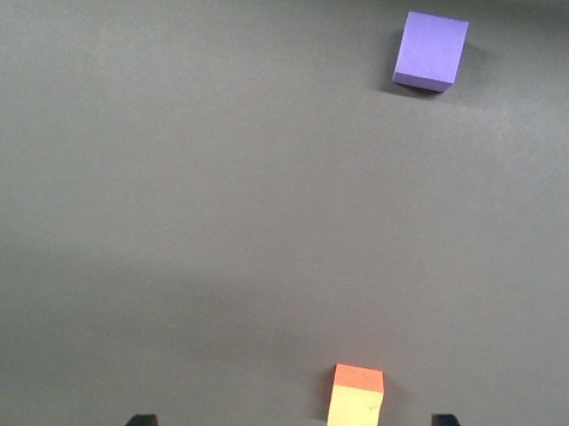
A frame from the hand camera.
i need the depth for the purple block located at (431, 40)
(in centimetres) No need to be exact. Don't use digits.
forty-seven centimetres
How far apart, point to point, are the orange block located at (357, 390) and the purple block located at (431, 40)? (in centimetres) No need to be exact. Don't use digits.
thirty-nine centimetres
i need the depth for the orange block located at (357, 390)
(in centimetres) No need to be exact. Don't use digits.
fifty-five centimetres
How broad is the purple block located at (431, 40)? (in centimetres) No need to be exact. Don't use digits.
six centimetres
